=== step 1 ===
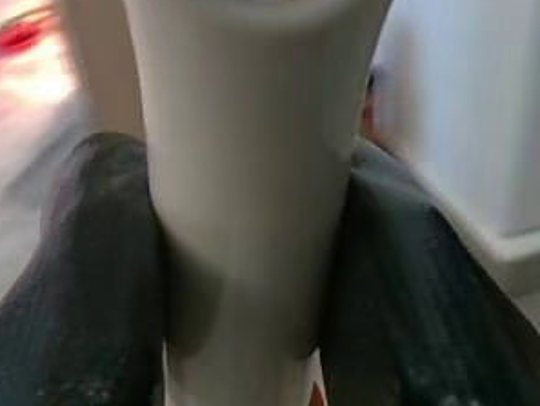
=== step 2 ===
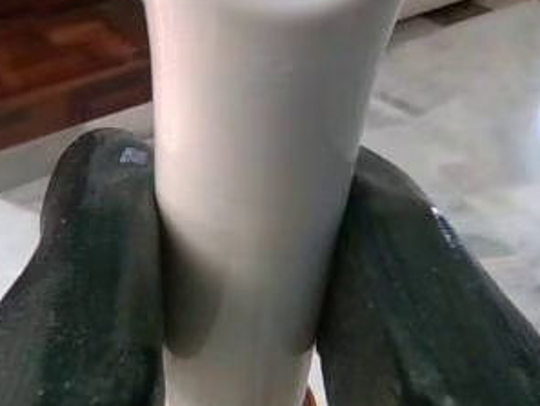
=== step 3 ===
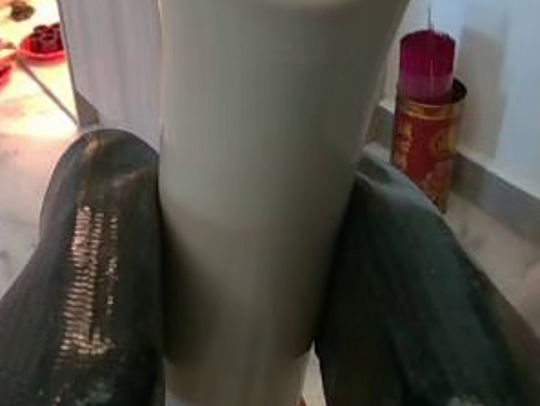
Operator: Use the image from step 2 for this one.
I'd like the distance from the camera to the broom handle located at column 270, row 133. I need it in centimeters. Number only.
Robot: 6.6
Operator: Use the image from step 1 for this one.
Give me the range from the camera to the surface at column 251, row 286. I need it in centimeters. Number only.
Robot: 7.9
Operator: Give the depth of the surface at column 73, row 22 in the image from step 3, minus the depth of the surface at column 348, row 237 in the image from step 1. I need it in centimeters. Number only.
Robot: 113.2
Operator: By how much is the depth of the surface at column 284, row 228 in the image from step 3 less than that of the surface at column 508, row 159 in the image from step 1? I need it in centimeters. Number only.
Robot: 91.8
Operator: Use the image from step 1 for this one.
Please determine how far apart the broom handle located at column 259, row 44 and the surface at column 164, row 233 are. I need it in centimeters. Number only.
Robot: 2.7
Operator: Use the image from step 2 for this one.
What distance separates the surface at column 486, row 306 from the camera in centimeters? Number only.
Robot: 7.1
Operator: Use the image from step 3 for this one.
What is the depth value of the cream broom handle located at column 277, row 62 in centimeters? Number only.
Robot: 6.4
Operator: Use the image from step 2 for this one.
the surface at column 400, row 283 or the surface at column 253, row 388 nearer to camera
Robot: surface at column 400, row 283
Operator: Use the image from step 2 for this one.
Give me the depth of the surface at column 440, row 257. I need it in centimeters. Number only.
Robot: 7.5
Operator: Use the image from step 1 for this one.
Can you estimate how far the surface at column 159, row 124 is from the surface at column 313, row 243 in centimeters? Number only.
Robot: 2.0
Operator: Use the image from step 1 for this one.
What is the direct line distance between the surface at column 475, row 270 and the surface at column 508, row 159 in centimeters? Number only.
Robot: 96.0
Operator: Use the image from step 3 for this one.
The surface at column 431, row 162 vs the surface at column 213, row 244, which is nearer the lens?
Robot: surface at column 213, row 244
